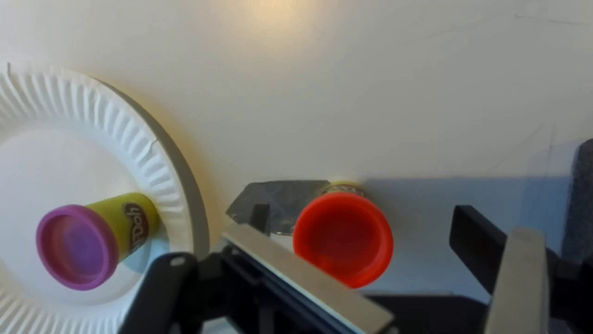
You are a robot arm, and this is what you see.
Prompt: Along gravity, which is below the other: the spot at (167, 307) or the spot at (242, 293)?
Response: the spot at (242, 293)

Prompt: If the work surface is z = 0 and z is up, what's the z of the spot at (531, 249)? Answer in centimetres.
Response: 11.0 cm

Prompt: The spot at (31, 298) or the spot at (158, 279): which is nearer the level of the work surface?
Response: the spot at (31, 298)

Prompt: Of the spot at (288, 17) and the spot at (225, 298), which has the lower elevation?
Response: the spot at (288, 17)

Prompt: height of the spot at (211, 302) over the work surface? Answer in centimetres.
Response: 12.2 cm

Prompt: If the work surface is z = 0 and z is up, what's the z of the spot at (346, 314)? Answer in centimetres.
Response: 14.3 cm

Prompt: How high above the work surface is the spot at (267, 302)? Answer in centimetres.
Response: 12.7 cm

